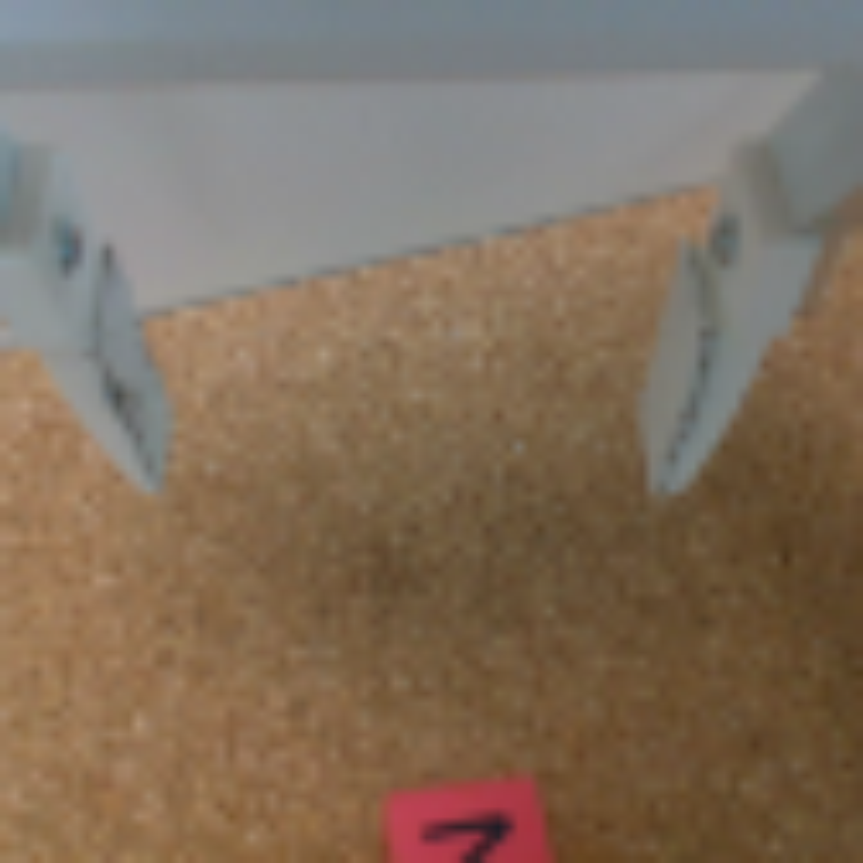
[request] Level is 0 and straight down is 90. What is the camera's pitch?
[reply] 56 deg
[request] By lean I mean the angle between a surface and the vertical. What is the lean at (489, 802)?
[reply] 89 deg
